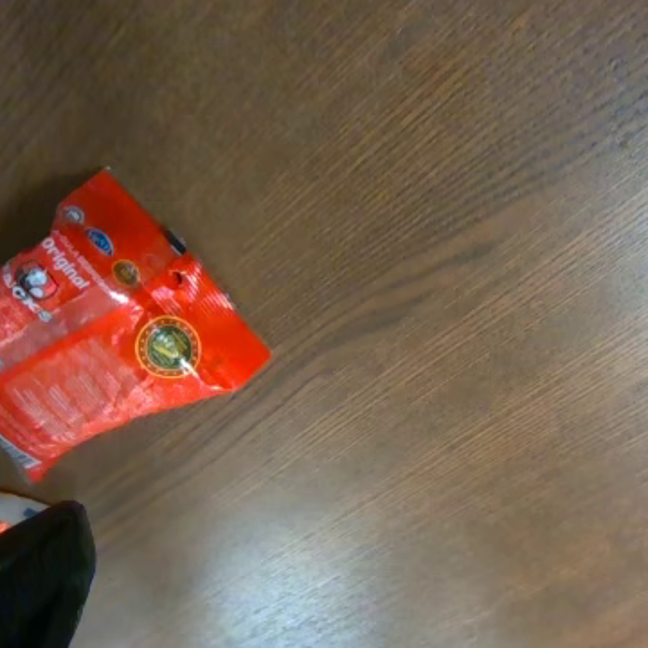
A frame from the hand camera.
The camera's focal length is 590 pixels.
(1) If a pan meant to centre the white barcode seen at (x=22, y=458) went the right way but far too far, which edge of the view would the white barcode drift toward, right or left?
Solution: Right.
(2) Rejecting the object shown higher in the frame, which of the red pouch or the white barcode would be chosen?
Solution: The white barcode.
